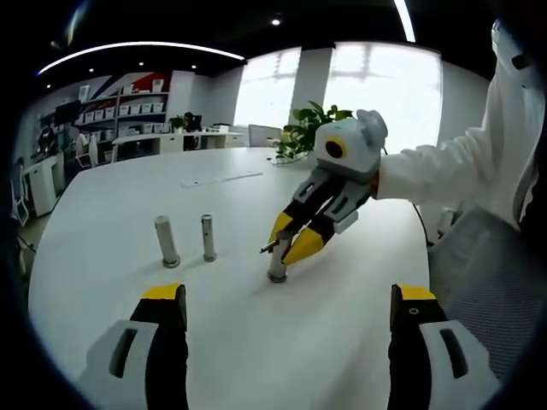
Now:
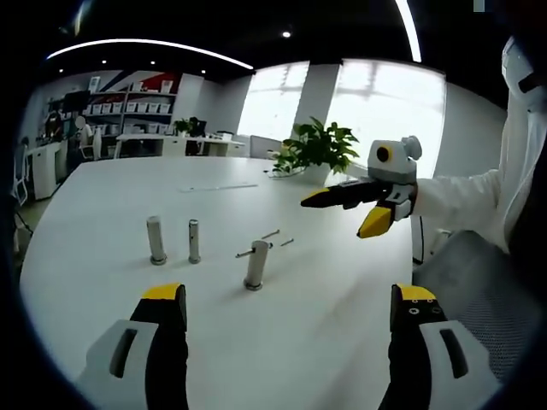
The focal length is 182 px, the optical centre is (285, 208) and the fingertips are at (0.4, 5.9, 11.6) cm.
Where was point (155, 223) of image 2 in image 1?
[164, 223]
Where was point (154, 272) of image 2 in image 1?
[167, 275]
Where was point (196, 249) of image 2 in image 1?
[211, 246]
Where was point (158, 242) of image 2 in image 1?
[169, 243]
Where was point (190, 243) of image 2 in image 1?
[204, 241]
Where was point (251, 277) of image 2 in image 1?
[275, 269]
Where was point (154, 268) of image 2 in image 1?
[167, 271]
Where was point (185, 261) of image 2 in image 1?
[199, 260]
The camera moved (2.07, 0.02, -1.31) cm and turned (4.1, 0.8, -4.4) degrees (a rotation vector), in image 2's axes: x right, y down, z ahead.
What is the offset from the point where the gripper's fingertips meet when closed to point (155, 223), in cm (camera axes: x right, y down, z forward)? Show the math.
Match in image 1: (164, 223)
Lens distortion: too large to triangulate
Estimated depth ≈ 18.0 cm
Right of the camera ≈ -16.0 cm
Down from the camera ≈ 1.8 cm
From the fingertips = (right, down, depth) - fingertips = (-16.0, 1.8, 18.0) - (0.4, 5.9, 11.6) = (-16.4, -4.1, 6.4) cm
If I closed now, would that point be between the fingertips? no
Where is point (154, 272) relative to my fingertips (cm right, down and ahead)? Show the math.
Match in image 1: (167, 275)
Lens distortion: too large to triangulate
Estimated depth ≈ 18.0 cm
Right of the camera ≈ -17.2 cm
Down from the camera ≈ 8.4 cm
From the fingertips = (right, down, depth) - fingertips = (-17.2, 8.4, 18.0) - (0.4, 5.9, 11.6) = (-17.6, 2.5, 6.4) cm
If I closed now, would that point be between the fingertips? no
